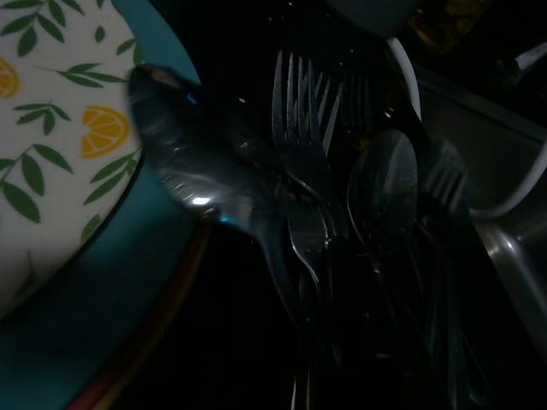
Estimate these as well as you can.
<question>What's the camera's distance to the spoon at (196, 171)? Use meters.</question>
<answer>~0.10 m</answer>
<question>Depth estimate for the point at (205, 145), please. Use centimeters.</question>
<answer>~10 cm</answer>
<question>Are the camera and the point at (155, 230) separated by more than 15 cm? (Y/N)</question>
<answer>N</answer>
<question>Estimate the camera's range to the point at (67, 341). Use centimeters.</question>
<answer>~7 cm</answer>
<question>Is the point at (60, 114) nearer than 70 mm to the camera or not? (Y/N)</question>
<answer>N</answer>
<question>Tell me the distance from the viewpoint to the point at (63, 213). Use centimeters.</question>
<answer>~9 cm</answer>
